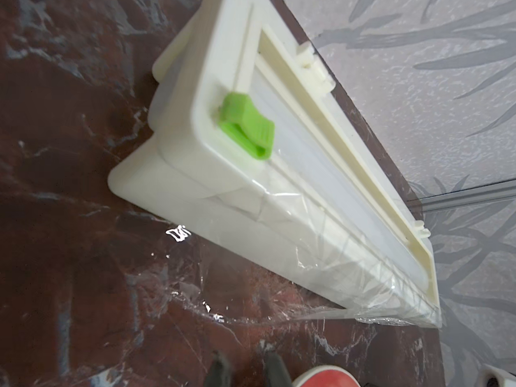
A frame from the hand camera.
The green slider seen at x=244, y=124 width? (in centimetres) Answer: 1.2 cm
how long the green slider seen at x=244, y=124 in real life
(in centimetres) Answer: 2.1 cm
